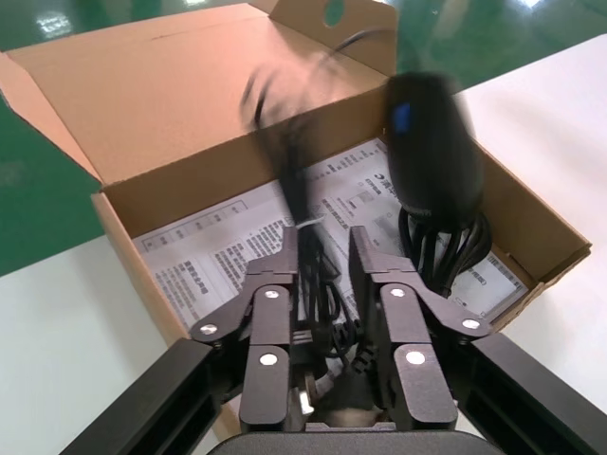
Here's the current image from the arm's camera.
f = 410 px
sensor-to-printed leaflet @ (208, 250) distance:
27.2 cm.
depth order the black mouse @ (432, 152) vs the open cardboard box @ (169, 105) - farther:
The open cardboard box.
3D dist the open cardboard box @ (169, 105) to the spot at pixel (427, 416):
26.1 cm.
closer: the spot at pixel (124, 161) or the spot at pixel (256, 177):
The spot at pixel (124, 161).
farther from viewpoint the spot at pixel (30, 232) vs the spot at pixel (228, 332):
The spot at pixel (30, 232).
front-most of the spot at pixel (478, 341), the spot at pixel (342, 120):
The spot at pixel (478, 341).
the spot at pixel (427, 416) range from camera:
7.8 cm.
